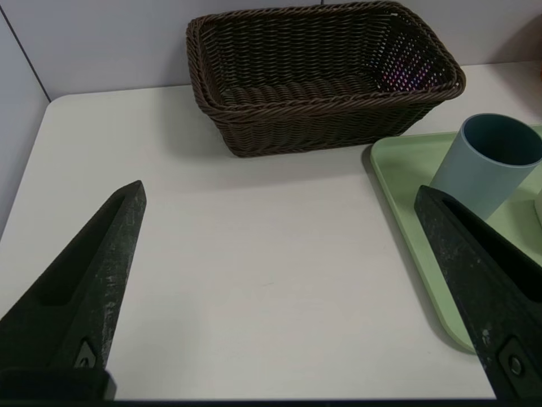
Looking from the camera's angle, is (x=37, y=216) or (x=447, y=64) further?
(x=447, y=64)

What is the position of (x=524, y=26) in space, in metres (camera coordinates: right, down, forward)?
(0.381, -0.266, 0.565)

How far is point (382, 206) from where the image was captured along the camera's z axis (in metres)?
0.419

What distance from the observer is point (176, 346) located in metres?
0.313

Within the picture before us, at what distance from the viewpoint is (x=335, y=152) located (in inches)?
18.55

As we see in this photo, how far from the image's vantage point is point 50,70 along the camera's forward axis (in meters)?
0.493

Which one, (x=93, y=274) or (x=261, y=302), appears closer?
(x=93, y=274)

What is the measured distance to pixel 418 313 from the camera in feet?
1.123

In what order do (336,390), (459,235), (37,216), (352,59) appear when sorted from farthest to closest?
(352,59) → (37,216) → (336,390) → (459,235)

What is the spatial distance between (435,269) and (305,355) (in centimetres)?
15.8

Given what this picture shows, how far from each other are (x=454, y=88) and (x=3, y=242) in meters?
0.506

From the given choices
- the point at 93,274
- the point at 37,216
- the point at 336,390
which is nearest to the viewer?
the point at 93,274

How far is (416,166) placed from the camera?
1.494 feet

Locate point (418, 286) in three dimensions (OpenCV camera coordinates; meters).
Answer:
(0.142, 0.081, 0.359)

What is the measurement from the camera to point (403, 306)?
346mm

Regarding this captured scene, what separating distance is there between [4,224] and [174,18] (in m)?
0.329

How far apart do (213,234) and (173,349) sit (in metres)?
0.123

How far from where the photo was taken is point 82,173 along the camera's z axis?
1.422ft

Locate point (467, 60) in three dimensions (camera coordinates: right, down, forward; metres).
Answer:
(0.315, -0.230, 0.599)

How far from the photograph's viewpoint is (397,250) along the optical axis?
0.384m

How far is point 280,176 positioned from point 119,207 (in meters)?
0.344

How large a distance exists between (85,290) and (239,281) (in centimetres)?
28.6

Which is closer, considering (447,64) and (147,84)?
(447,64)
